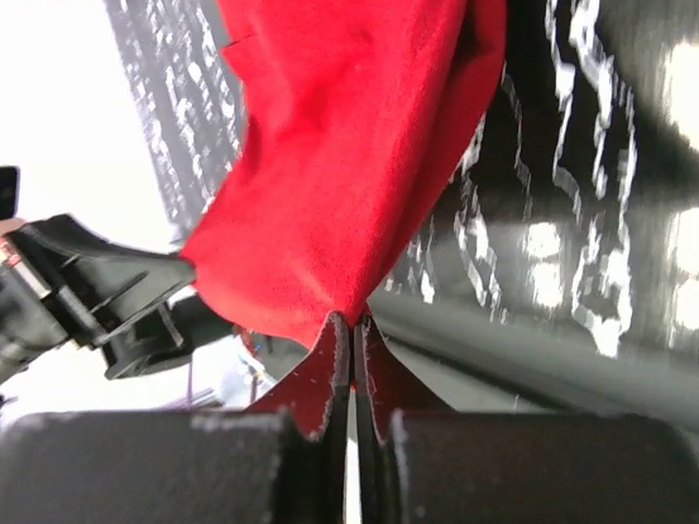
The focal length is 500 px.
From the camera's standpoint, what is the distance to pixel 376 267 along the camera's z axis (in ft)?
0.52

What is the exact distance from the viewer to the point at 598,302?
0.614ft

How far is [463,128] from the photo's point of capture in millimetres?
179

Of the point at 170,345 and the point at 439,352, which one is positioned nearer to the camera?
the point at 439,352

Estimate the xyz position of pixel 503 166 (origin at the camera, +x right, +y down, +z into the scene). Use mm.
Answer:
(64, -40, 204)

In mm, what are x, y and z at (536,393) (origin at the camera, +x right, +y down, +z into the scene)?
(88, 62, 232)

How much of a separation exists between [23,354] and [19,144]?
480 millimetres

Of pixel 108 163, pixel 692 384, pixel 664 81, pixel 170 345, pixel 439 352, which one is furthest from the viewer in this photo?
pixel 108 163

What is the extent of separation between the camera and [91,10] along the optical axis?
739 millimetres

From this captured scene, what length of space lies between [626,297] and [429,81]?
0.344ft

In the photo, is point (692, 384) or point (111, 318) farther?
point (111, 318)

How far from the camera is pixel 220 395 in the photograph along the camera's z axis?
0.89m

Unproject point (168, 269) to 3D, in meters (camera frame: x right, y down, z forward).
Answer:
(-0.127, 0.005, 0.351)

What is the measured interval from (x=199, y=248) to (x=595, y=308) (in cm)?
26.2

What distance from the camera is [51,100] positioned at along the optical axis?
28.78 inches

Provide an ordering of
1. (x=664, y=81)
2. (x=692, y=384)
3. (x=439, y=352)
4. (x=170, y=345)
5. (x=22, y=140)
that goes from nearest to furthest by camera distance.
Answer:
(x=664, y=81)
(x=692, y=384)
(x=439, y=352)
(x=170, y=345)
(x=22, y=140)

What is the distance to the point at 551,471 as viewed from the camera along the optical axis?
0.103ft

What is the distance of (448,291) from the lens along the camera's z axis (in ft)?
0.86

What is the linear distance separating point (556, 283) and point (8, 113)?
79.6 centimetres

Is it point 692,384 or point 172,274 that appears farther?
point 172,274

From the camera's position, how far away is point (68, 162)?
2.477 ft

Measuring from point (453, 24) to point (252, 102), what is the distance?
0.21m

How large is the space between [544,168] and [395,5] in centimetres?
9.0
